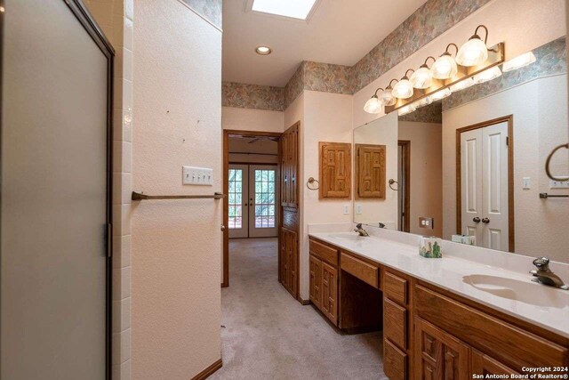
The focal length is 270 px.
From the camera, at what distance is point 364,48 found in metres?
2.70

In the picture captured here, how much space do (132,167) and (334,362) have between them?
1.85 meters

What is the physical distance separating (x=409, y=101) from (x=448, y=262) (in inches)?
52.9

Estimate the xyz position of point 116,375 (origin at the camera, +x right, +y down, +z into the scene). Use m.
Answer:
(-0.74, 0.81, 1.18)

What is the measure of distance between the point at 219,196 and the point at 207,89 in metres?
0.71

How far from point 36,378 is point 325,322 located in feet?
7.40

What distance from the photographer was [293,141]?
10.5 feet

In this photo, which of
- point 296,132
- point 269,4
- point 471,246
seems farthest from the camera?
point 296,132

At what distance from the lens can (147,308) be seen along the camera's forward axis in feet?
4.60

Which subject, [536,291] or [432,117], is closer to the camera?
[536,291]

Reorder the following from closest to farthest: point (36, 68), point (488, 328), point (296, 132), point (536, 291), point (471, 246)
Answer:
point (36, 68) < point (488, 328) < point (536, 291) < point (471, 246) < point (296, 132)

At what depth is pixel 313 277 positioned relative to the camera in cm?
281

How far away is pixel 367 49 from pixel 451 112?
1230 millimetres

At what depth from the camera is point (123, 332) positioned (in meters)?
1.20

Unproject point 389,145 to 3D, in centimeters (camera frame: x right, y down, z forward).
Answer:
(102, -43, 260)

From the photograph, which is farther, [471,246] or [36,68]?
[471,246]

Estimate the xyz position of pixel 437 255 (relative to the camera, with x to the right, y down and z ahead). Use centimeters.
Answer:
(104, 45, 183)

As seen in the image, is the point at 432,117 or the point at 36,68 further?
the point at 432,117

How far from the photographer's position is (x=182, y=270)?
5.20ft

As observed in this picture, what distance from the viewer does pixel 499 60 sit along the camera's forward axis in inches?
61.2

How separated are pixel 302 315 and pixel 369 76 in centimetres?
252

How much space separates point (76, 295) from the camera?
898mm

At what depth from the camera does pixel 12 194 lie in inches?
24.0
